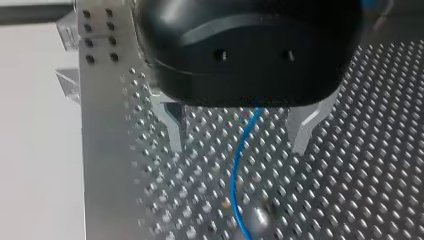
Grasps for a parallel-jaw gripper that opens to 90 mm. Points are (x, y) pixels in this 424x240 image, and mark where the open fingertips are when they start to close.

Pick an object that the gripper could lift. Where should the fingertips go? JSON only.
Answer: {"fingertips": [[224, 155], [249, 161]]}

